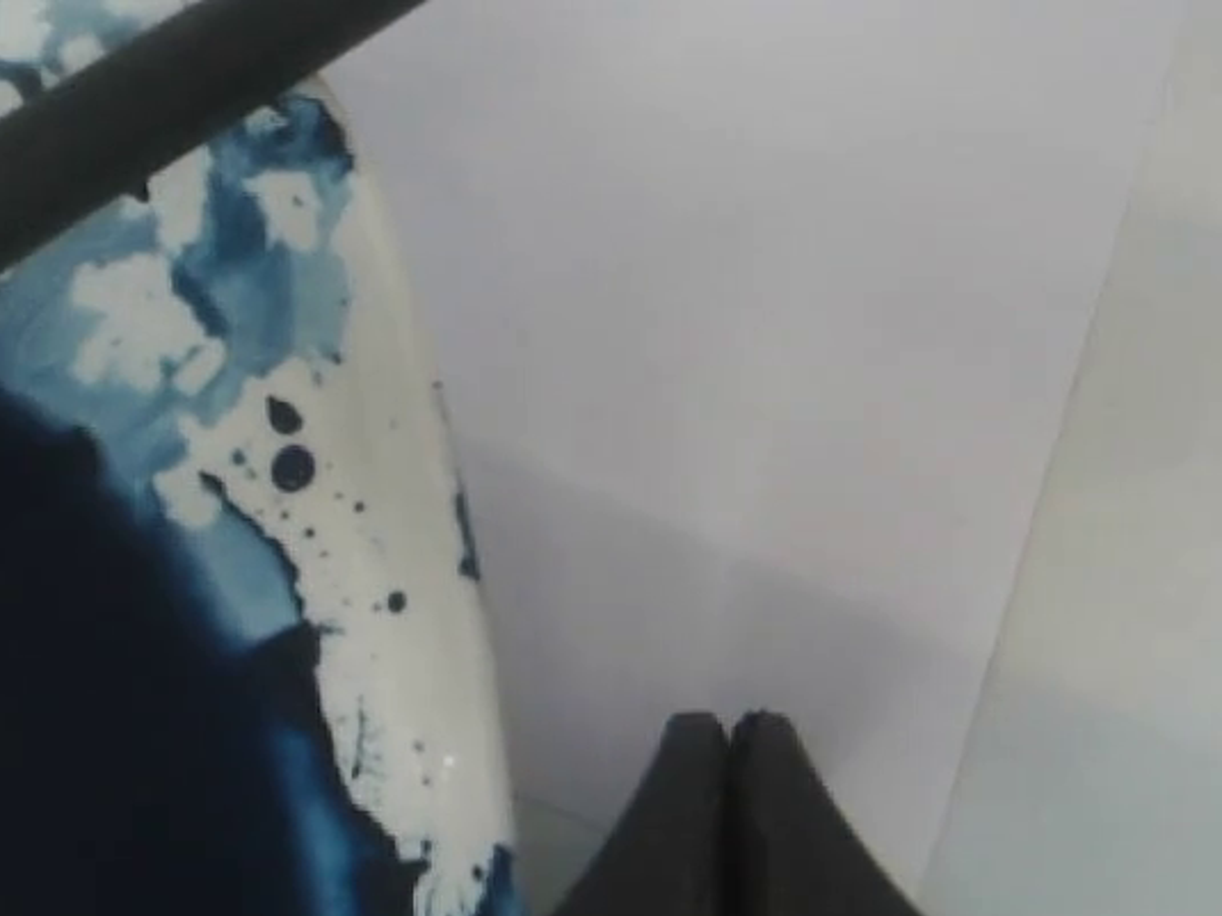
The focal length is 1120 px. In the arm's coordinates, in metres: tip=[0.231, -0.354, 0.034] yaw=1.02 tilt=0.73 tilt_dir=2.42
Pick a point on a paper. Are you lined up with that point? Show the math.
Paper: at (741, 300)
Going straight down, the gripper lands at: (713, 807)
Error right in the picture ≈ 0.004 m
Error up in the picture ≈ 0.067 m
Picture right, in the arm's axes = (cos(yaw), sin(yaw)) = (cos(1.02), sin(1.02)) = (0.523, 0.852)
Picture up, in the arm's axes = (-sin(yaw), cos(yaw)) = (-0.852, 0.523)
Move = error right × picture right + error up × picture up = 0.004 × (0.523, 0.852) + 0.067 × (-0.852, 0.523) = (-0.055, 0.038) m
Goal = tip + move = (0.231, -0.354) + (-0.055, 0.038) = (0.176, -0.316) m
Distance to move = √((-0.055)² + 0.038²) = 0.067 m
Lined up (within 0.02 m)? 0.067 ≥ 0.02, so no
